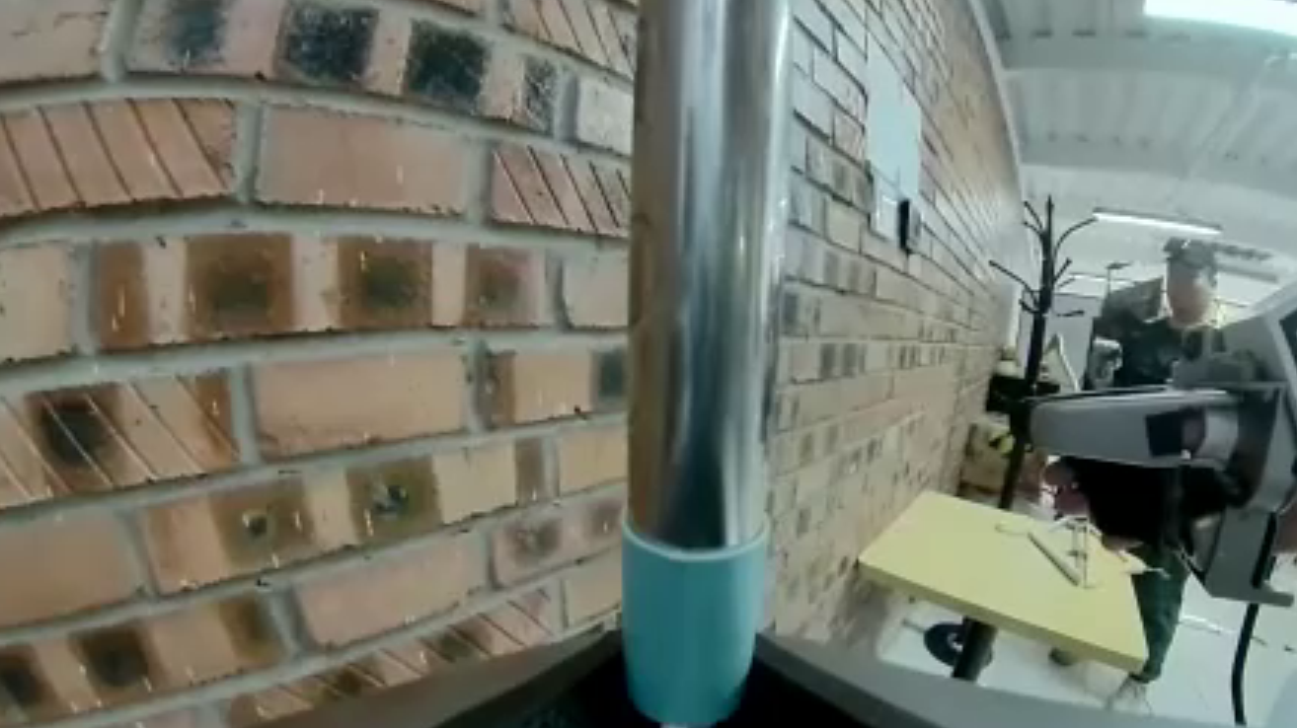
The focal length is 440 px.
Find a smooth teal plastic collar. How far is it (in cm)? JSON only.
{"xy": [691, 619], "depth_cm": 7.0}
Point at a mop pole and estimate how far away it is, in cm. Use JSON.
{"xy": [709, 122], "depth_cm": 5.2}
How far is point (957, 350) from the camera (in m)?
1.33
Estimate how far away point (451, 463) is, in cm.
25.0
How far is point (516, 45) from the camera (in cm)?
21.3
